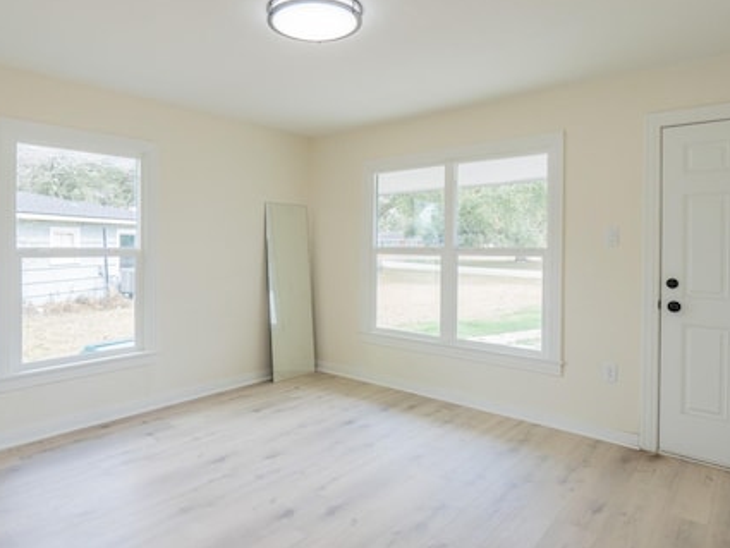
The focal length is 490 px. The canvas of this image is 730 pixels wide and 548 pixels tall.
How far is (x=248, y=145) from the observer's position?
4.62 m

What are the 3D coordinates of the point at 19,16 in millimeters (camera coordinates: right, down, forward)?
(-1779, -1327, 2347)

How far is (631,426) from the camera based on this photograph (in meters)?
3.46

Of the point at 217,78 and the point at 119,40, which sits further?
the point at 217,78

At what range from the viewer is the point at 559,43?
2.82m

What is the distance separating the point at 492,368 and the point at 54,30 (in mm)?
3762

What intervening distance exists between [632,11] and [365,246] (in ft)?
9.73

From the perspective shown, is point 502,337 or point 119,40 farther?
point 502,337

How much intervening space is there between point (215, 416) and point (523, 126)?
10.7 feet

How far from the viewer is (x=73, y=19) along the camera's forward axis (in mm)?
2397

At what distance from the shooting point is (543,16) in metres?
2.46

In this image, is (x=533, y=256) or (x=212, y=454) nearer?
(x=212, y=454)

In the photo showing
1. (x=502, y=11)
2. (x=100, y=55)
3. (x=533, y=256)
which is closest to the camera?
(x=502, y=11)

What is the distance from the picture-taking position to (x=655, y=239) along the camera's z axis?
10.8 feet

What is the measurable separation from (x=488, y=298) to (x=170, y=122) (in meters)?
3.03

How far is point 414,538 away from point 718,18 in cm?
295

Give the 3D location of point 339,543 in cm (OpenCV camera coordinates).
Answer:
(-12, 120, 228)

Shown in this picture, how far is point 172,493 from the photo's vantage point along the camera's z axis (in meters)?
2.64

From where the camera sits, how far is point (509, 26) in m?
2.57

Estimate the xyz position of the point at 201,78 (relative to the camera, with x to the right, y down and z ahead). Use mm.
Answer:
(-1153, -1381, 3315)

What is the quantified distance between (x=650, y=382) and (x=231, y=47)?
3379mm

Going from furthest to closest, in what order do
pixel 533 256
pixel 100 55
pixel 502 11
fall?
pixel 533 256, pixel 100 55, pixel 502 11

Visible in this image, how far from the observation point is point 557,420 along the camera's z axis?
148 inches
